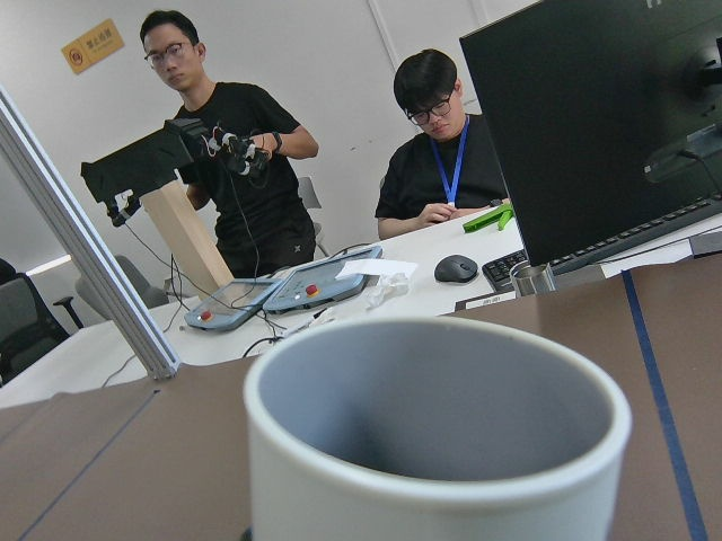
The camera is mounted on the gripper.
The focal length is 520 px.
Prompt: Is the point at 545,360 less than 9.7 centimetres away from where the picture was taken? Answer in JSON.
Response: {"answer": false}

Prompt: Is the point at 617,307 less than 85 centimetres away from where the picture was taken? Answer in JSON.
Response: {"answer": true}

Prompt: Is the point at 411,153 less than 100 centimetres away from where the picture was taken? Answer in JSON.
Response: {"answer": false}

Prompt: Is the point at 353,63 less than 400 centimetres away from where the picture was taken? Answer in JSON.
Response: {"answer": true}

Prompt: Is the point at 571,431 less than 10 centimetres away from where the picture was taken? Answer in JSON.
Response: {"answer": false}

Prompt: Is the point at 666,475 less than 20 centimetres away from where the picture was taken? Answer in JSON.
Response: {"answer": false}

